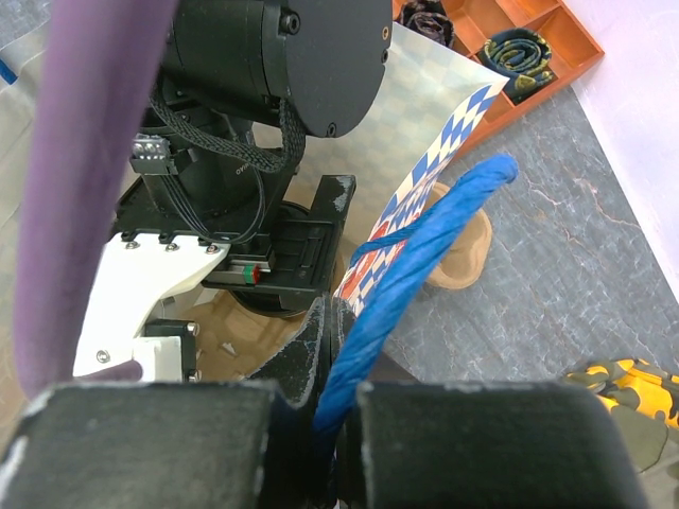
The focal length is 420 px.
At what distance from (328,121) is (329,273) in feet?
0.253

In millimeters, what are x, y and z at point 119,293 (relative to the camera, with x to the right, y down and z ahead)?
(-84, 15, 158)

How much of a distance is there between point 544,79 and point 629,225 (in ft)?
0.721

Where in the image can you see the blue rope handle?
(424, 244)

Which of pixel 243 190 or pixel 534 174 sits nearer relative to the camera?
pixel 243 190

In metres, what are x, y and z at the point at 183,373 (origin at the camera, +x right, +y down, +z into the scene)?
(-0.063, 0.048, 0.169)

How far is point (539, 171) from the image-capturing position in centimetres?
52.8

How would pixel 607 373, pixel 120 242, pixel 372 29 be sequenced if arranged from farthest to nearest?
pixel 607 373, pixel 120 242, pixel 372 29

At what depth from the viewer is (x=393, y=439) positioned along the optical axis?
0.103ft

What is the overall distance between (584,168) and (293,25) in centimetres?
55.4

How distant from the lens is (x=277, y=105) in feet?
0.406

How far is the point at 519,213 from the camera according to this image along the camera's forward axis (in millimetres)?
506

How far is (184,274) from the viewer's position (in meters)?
0.169

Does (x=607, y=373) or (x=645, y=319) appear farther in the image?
(x=645, y=319)

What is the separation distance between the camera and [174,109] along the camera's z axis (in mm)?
151

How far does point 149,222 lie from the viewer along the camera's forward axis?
0.197 meters

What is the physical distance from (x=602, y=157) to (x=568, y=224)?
12.0 cm

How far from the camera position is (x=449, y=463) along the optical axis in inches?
1.18
